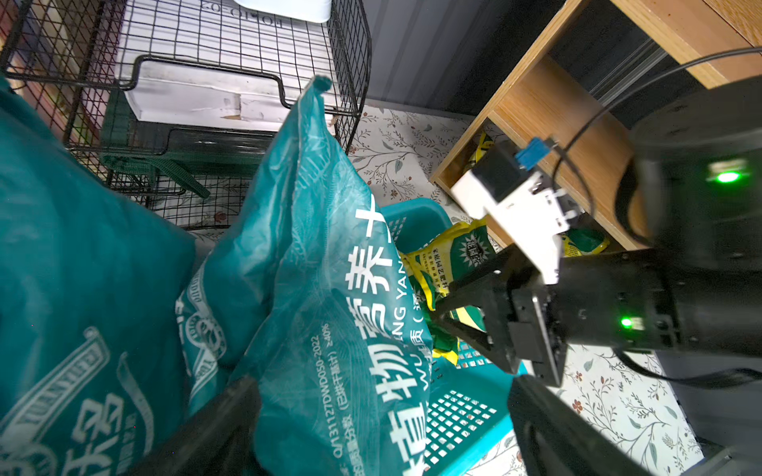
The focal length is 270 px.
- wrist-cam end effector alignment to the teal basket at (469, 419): Right 99 mm, then down 215 mm.
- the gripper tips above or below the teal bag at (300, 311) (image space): Below.
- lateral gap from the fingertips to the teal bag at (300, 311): Left 44 mm.
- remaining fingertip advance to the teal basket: 117 mm.
